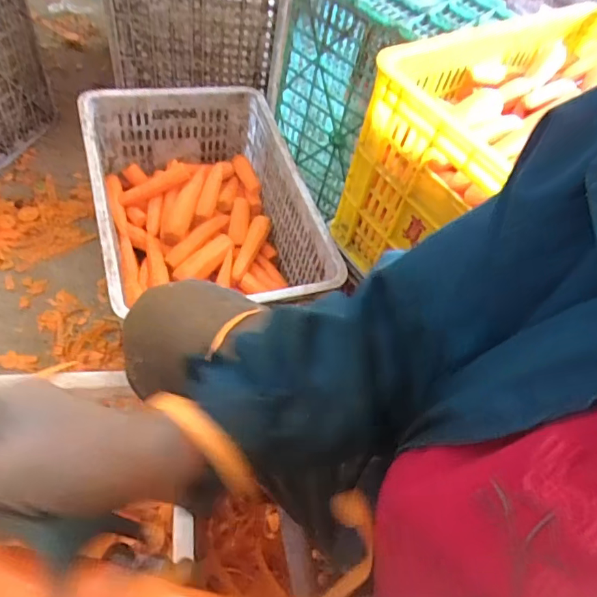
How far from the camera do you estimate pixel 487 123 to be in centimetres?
60.0

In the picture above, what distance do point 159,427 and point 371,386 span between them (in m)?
0.12

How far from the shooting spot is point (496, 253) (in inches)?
9.25

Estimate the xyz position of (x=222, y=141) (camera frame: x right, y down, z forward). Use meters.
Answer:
(-0.186, -0.382, 1.135)

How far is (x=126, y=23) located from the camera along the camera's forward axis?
1.09 metres

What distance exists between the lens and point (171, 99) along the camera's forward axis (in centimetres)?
102.0

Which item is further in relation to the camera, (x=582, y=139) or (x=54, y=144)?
(x=54, y=144)

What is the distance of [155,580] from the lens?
244 millimetres

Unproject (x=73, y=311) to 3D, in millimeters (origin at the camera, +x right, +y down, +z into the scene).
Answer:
(-454, 26, 941)

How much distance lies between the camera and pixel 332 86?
0.91 m

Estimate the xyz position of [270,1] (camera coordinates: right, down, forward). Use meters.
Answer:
(-0.066, -0.691, 1.084)

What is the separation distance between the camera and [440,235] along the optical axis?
11.18 inches

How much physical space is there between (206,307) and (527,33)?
63.5 centimetres

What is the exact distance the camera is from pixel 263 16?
3.551 ft

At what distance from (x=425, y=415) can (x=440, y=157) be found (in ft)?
1.24

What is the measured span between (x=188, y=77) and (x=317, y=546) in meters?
1.09

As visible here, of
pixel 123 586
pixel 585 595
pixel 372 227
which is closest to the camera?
pixel 585 595

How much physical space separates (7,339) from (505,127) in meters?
0.93

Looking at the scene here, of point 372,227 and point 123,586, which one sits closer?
point 123,586

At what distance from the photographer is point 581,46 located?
79.0cm

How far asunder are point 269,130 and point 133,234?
36.1cm

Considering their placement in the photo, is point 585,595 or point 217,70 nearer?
point 585,595

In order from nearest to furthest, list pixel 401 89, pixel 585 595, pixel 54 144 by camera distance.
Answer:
pixel 585 595 → pixel 401 89 → pixel 54 144
